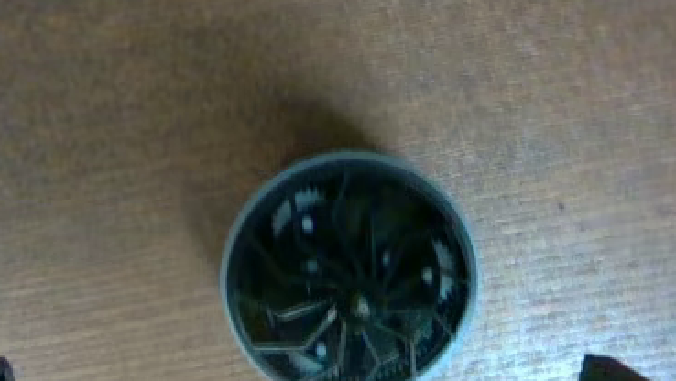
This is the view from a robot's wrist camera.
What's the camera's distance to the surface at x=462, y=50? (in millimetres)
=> 141 millimetres
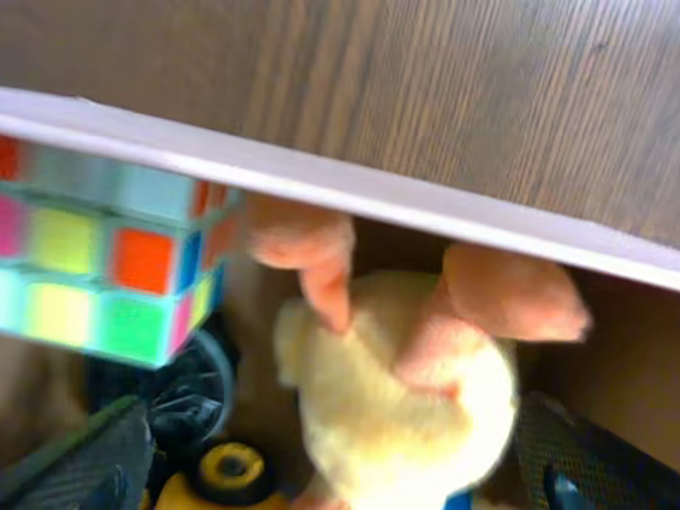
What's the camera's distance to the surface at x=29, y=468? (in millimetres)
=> 65 millimetres
